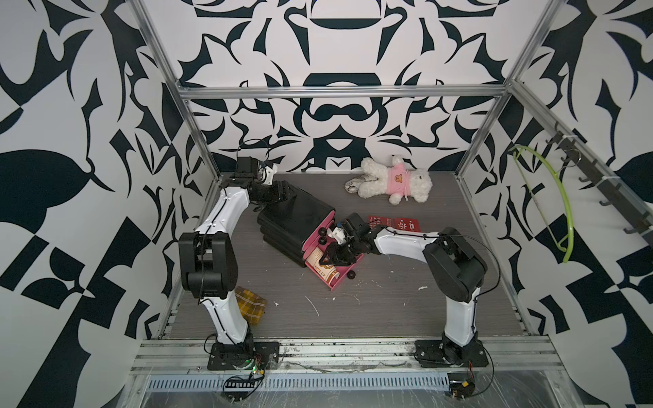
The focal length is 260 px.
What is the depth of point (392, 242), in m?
0.65
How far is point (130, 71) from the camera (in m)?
0.73
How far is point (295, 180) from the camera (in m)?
1.25
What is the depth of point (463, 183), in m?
1.26
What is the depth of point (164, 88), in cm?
89.6
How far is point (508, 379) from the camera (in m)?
0.72
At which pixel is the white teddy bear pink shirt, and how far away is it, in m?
(400, 181), 1.093 m
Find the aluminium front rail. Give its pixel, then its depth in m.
(153, 356), 0.767 m
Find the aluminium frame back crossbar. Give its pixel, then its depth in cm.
(237, 90), 94.7 cm
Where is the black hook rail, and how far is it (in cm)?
(619, 198), 55.9 cm
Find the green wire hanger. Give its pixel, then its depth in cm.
(571, 244), 67.1 cm
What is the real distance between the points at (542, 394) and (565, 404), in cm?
4.8
